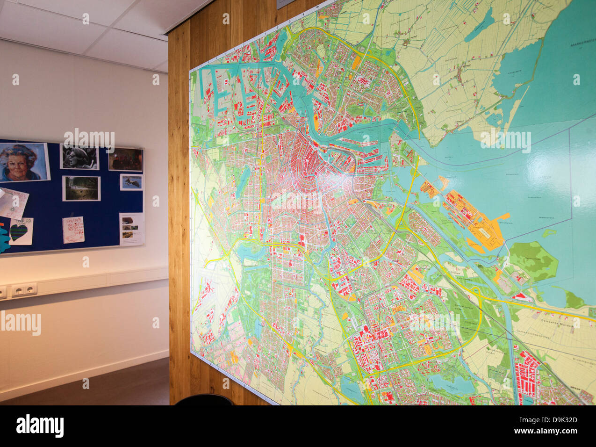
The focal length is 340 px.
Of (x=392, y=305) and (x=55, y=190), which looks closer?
(x=392, y=305)

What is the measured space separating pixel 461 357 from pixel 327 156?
89 cm

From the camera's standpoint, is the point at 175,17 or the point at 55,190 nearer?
the point at 175,17

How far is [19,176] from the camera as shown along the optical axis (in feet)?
9.67

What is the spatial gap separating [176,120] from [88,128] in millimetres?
1396

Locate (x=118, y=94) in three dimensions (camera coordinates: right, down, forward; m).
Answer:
(-1.84, -1.32, 3.50)

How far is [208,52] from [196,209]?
1.01 metres

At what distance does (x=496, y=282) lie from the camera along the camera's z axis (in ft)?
3.31

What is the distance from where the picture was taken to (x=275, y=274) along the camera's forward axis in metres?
1.72

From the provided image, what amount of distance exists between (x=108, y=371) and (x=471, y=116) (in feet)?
12.8

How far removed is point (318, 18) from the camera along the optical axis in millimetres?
1475

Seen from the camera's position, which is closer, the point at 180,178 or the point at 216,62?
the point at 216,62

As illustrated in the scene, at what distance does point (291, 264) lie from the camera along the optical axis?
163 centimetres

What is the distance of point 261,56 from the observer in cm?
176

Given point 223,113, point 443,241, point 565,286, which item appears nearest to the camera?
point 565,286

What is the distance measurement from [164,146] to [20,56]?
4.54 ft

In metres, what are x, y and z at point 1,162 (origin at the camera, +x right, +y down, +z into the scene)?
(-2.50, -0.51, 2.87)

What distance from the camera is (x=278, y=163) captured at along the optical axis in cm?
169

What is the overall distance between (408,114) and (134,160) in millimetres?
3210

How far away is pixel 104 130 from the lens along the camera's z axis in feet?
11.2

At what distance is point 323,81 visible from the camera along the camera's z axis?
4.80ft

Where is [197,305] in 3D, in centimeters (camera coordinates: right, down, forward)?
(-68, 55, 230)

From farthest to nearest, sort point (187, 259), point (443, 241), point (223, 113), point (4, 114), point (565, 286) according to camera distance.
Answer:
point (4, 114) → point (187, 259) → point (223, 113) → point (443, 241) → point (565, 286)
